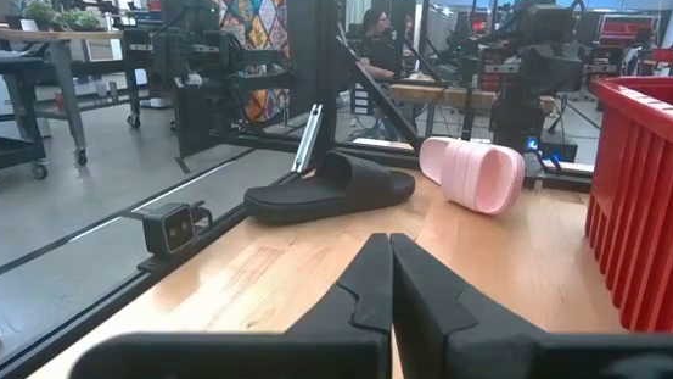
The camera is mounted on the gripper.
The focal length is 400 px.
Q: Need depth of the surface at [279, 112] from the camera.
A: As far as I can tell, the surface at [279, 112] is 475.7 cm from the camera.
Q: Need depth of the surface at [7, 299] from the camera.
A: As far as I can tell, the surface at [7, 299] is 177.9 cm from the camera.
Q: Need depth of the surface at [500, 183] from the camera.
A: As far as I can tell, the surface at [500, 183] is 53.6 cm from the camera.
